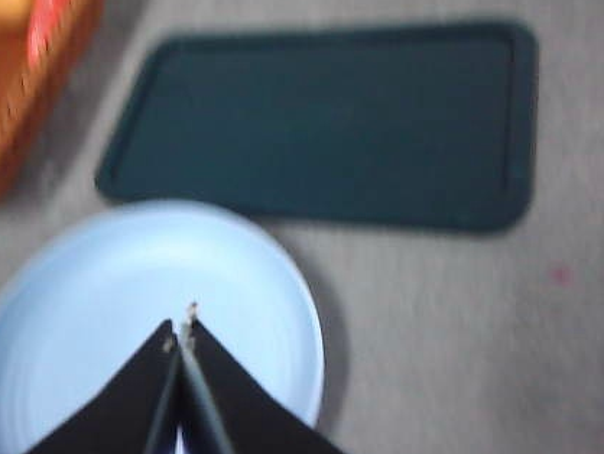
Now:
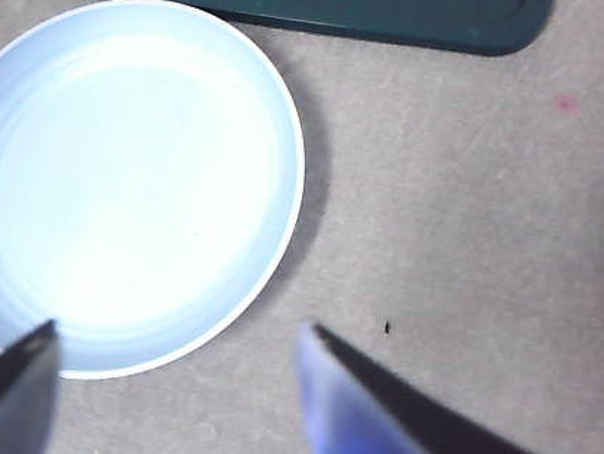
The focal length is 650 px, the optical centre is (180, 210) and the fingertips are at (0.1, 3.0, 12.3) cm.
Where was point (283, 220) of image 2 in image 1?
[307, 393]
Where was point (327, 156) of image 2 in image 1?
[345, 333]
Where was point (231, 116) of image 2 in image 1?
[253, 302]
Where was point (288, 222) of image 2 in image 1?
[312, 395]
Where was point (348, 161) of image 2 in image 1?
[365, 336]
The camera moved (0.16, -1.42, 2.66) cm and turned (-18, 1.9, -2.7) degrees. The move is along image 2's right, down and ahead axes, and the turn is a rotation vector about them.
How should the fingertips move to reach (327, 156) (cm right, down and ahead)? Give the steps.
Match in image 1: (345, 333)
Lens distortion: small
Corrected for the turn = (345, 333) rotated by (18, -1.9, 2.7) degrees = (319, 134)
Shift in y = 134 - 156 = -22 px
Pixels from centre = 134 - 210 = -76 px
Depth = (focal length * move down - pixels from centre * move ahead) / shift = (650 * (-1.42) - (-76) * 2.66) / (-22) = (-923 - (-202.16)) / (-22) = -720.84 / (-22) = 32.8 cm
Right of the camera = (x - centre x) * depth / focal length = (327 - 180) * 32.8 / 650 = 7.4 cm
Down from the camera = (y - centre y) * depth / focal length = (156 - 210) * 32.8 / 650 = -2.7 cm
Offset = (right, down, depth) - fingertips = (7.4, -2.7, 32.8) - (0.1, 3.0, 12.3) = (7.3, -5.7, 20.5) cm
Would closing now pinch that exact spot? no
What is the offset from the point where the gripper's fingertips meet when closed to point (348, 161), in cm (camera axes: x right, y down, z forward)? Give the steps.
Match in image 1: (365, 336)
Lens distortion: small
Corrected for the turn = (365, 336) rotated by (18, -1.9, 2.7) degrees = (338, 138)
Shift in y = 138 - 161 = -23 px
Pixels from centre = 138 - 210 = -72 px
Depth = (focal length * move down - pixels from centre * move ahead) / shift = (650 * (-1.42) - (-72) * 2.66) / (-23) = (-923 - (-191.52)) / (-23) = -731.48 / (-23) = 31.8 cm
Right of the camera = (x - centre x) * depth / focal length = (348 - 180) * 31.8 / 650 = 8.2 cm
Down from the camera = (y - centre y) * depth / focal length = (161 - 210) * 31.8 / 650 = -2.4 cm
Offset = (right, down, depth) - fingertips = (8.2, -2.4, 31.8) - (0.1, 3.0, 12.3) = (8.1, -5.4, 19.5) cm
Would closing now pinch that exact spot? no
